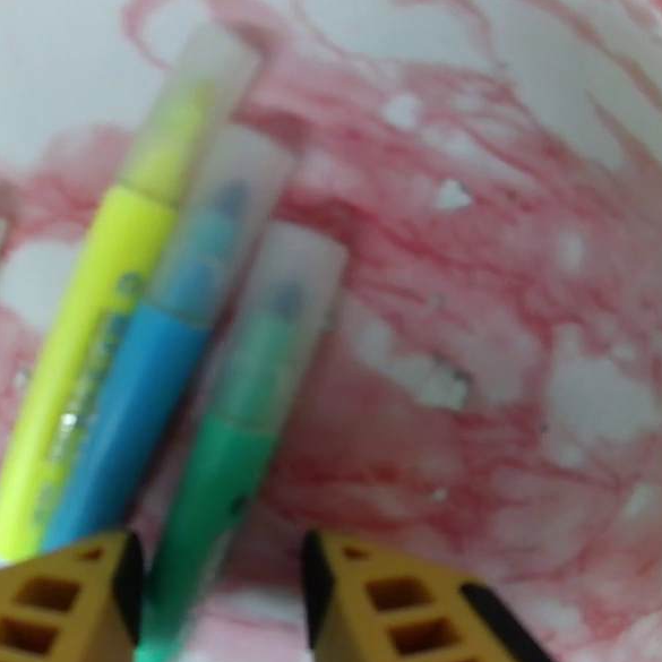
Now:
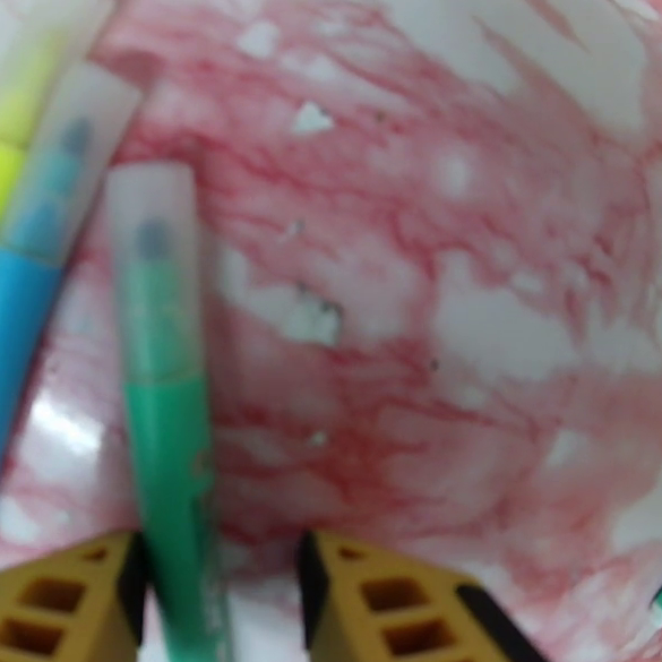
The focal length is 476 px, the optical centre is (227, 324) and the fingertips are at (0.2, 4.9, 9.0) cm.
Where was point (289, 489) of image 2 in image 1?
[407, 540]
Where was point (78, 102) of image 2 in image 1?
[234, 165]
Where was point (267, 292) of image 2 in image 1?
[407, 360]
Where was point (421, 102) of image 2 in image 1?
[546, 181]
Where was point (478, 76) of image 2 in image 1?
[591, 154]
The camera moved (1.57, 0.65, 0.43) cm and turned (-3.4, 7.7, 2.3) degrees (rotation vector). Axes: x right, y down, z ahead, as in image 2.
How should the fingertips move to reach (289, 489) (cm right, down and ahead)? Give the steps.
Same point in image 1: (407, 540)
Lens distortion: too large to triangulate
Estimated depth ≈ 9.1 cm
Right of the camera ≈ 1.3 cm
Down from the camera ≈ 3.3 cm
From the fingertips = (right, down, depth) - fingertips = (1.3, 3.3, 9.1) - (0.2, 4.9, 9.0) = (1.1, -1.6, 0.1) cm
Between the fingers? maybe
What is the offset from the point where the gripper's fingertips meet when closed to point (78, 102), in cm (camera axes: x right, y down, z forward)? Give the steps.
Same point in image 1: (234, 165)
Lens distortion: too large to triangulate
Estimated depth ≈ 7.5 cm
Right of the camera ≈ -2.7 cm
Down from the camera ≈ -4.0 cm
From the fingertips = (right, down, depth) - fingertips = (-2.7, -4.0, 7.5) - (0.2, 4.9, 9.0) = (-2.9, -8.9, -1.5) cm
Between the fingers? no
